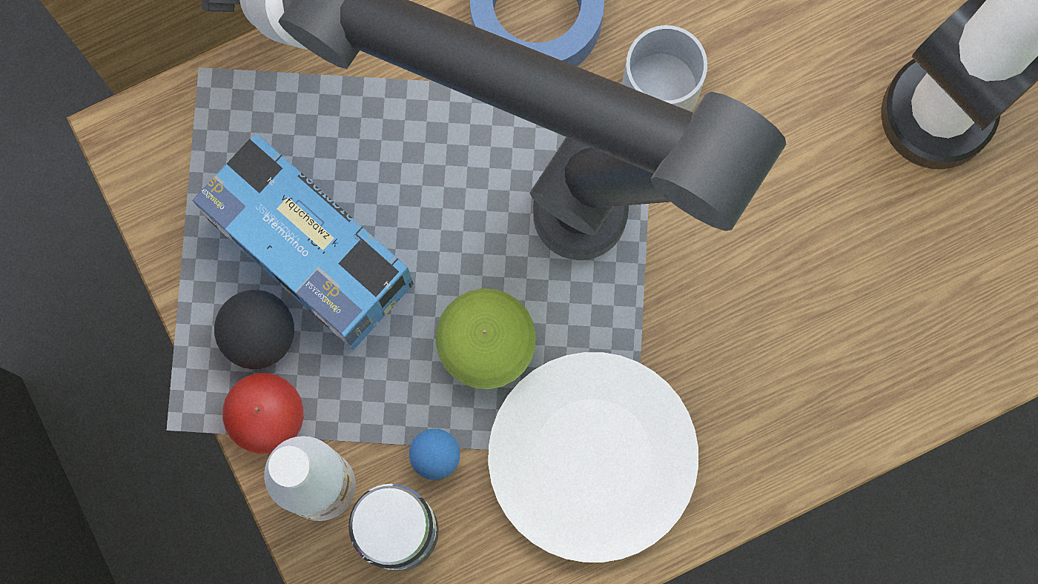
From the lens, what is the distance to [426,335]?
171.4 centimetres

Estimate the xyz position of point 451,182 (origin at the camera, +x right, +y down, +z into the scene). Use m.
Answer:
(-0.059, -0.095, 1.734)

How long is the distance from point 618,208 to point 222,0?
1.219 feet

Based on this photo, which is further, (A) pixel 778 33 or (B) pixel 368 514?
(A) pixel 778 33

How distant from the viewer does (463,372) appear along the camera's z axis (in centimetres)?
164.9

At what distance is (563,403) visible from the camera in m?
1.699

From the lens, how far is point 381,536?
155.9 centimetres

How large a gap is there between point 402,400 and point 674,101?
0.341 m

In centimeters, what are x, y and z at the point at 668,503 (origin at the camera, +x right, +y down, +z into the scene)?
(12.5, 17.7, 167.6)

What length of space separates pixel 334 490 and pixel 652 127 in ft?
1.417

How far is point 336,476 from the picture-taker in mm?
1553

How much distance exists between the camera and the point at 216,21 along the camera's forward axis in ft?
8.093

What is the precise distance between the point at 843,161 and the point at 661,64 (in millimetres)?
178

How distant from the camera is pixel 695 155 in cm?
127.0

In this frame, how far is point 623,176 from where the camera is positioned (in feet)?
4.644

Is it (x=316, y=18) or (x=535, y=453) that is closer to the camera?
(x=316, y=18)

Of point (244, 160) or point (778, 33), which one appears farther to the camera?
point (778, 33)
